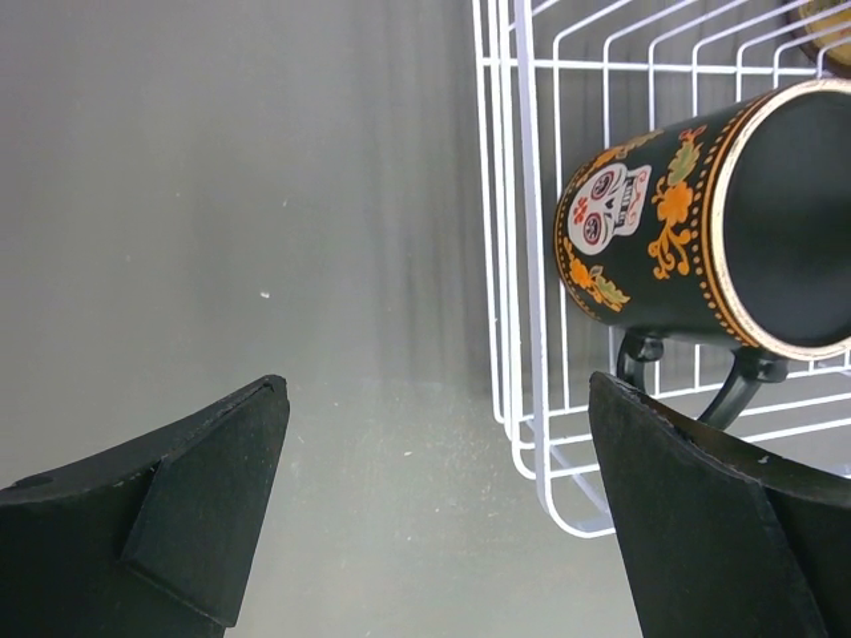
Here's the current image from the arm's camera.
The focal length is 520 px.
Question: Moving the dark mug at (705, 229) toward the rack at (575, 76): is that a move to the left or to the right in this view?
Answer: left

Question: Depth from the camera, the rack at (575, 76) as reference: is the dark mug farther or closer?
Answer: closer

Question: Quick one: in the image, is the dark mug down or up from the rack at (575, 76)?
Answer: down

